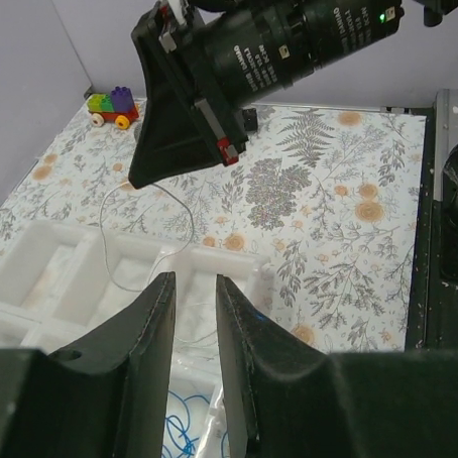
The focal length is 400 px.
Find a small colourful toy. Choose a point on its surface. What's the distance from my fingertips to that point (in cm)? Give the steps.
Where the fingertips would meet: at (195, 283), depth ≈ 14.9 cm
Small colourful toy: at (116, 106), depth ≈ 79.6 cm
Forward = object depth - fingertip depth = 79.6 - 14.9 = 64.7 cm
Right of the fingertips ≈ -16.5 cm
Down from the fingertips ≈ -27.9 cm
Total distance = √(forward² + right² + down²) = √(64.7² + (-16.5)² + (-27.9)²) = 72.4 cm
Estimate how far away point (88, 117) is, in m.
0.87
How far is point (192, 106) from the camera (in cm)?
24.4
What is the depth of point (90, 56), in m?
0.89
